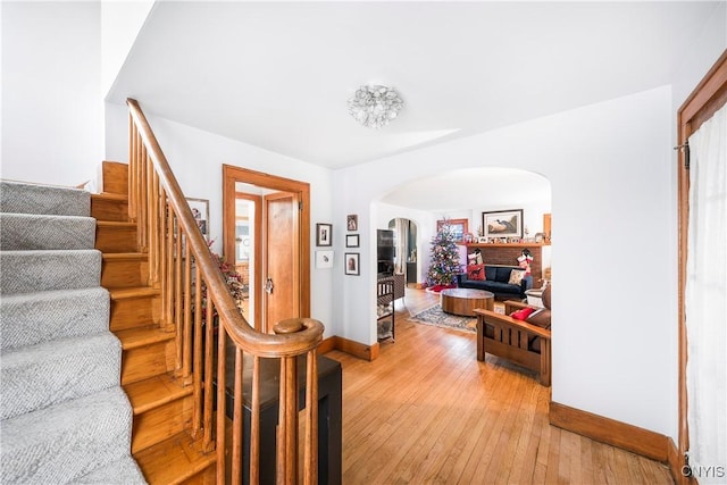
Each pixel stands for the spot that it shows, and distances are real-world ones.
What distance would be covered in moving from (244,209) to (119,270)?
5.30 m

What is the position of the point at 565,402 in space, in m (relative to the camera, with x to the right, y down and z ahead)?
(1.55, 1.23, 2.07)

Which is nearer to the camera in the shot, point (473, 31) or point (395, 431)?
point (473, 31)

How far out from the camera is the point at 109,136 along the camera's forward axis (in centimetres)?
196

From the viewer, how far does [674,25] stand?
49.9 inches

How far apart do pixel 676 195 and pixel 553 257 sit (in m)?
0.75

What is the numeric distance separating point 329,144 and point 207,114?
3.56 feet

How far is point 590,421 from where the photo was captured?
1963 mm

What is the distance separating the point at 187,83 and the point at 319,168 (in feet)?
6.09

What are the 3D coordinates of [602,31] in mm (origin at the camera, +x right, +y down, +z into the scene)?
(1140, -1007, 1286)

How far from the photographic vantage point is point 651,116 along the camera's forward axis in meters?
1.77

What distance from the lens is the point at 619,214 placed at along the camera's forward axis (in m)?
1.88

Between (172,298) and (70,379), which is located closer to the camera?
(70,379)

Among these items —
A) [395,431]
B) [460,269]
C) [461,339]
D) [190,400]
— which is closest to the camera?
[190,400]

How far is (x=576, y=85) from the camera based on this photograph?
1.74 m

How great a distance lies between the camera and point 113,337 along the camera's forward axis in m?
1.20

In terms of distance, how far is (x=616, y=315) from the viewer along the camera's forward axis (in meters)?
1.89

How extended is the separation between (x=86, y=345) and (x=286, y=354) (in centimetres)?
95

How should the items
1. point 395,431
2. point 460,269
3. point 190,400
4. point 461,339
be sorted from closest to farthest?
point 190,400
point 395,431
point 461,339
point 460,269

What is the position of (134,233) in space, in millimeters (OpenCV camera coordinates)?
(-1493, -59, 1760)

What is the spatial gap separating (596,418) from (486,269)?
556 centimetres

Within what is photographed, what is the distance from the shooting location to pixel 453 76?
1.64 meters

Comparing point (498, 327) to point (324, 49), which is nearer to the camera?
point (324, 49)
